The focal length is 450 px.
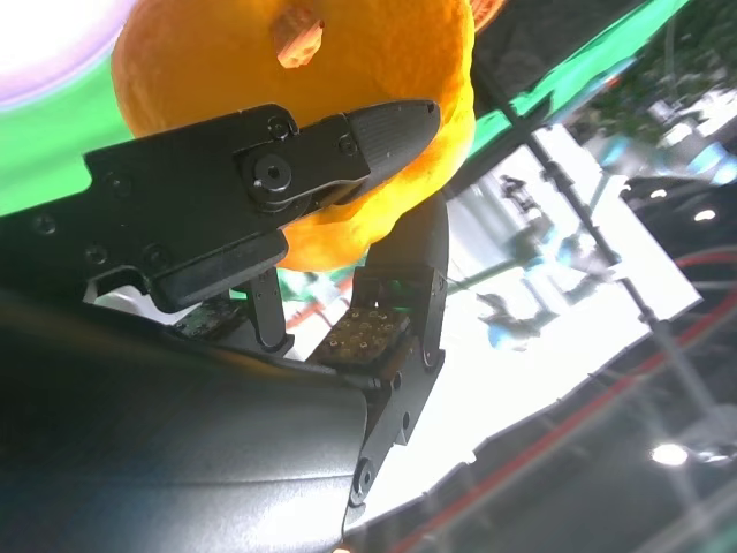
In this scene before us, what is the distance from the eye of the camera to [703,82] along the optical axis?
325.9 cm

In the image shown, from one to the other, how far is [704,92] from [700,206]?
54.04 inches

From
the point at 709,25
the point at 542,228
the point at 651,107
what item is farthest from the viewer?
the point at 709,25

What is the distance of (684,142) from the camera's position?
1.05 m

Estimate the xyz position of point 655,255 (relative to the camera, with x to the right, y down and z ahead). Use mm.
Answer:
(1143, -81, 1799)

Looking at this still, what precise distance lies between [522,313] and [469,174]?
2.283ft

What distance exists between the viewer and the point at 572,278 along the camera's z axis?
1.69 metres

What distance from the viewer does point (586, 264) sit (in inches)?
63.23

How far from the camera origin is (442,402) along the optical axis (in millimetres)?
1968

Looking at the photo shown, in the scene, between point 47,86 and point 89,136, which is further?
point 89,136

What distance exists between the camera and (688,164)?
1.07 metres

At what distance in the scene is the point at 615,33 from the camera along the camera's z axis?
3.078ft

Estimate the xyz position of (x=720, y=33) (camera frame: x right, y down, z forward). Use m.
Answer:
(2.371, -1.652, 3.041)

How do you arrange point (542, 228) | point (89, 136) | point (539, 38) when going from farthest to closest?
1. point (542, 228)
2. point (539, 38)
3. point (89, 136)

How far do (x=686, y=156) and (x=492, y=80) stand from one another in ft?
1.91

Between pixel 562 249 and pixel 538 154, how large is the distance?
0.86 m

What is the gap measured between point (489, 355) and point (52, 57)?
1870 mm

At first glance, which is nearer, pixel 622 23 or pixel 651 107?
pixel 622 23

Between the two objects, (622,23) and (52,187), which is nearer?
(52,187)

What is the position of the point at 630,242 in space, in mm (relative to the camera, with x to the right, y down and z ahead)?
(1038, -132, 1799)

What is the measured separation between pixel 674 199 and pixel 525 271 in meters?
3.87

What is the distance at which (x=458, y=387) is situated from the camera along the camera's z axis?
6.424 ft

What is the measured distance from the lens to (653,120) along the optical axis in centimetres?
106.5
